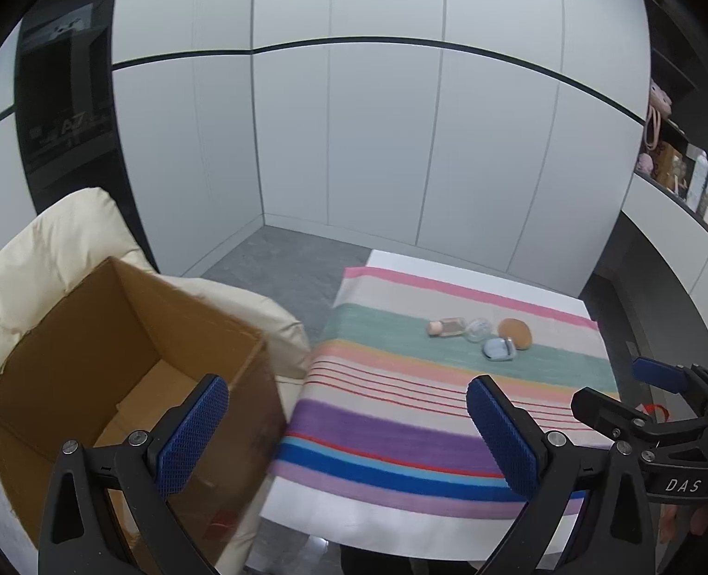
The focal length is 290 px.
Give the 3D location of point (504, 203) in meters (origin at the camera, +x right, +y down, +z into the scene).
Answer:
(0.646, -0.363, 1.059)

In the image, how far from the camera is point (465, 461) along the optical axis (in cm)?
28.5

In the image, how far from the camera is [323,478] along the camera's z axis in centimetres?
27.0

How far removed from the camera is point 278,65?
1.001 metres

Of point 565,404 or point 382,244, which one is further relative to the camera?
point 382,244

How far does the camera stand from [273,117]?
3.912 ft

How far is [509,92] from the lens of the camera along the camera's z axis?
0.771m

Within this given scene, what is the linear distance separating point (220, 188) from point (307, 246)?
0.549 m

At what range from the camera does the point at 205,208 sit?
45.41 inches

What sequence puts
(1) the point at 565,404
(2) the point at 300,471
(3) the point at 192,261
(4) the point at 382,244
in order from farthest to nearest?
(4) the point at 382,244 > (3) the point at 192,261 > (1) the point at 565,404 > (2) the point at 300,471

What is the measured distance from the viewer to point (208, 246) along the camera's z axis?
125.0 cm

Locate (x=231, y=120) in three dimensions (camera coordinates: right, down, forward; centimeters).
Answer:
(-57.4, -80.3, 109.6)

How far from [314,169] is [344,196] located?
0.200 metres

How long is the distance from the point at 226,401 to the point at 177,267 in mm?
1244

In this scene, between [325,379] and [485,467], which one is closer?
[485,467]

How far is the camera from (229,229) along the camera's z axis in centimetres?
136.4

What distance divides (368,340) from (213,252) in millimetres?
1156

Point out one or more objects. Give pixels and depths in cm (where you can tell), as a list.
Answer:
- light blue case (499,349): 40.8 cm
- clear round container (478,329)
- pink cap (435,328): 43.2 cm
- striped cloth (395,428): 32.4 cm
- cream padded chair (47,252)
- open cardboard box (93,353)
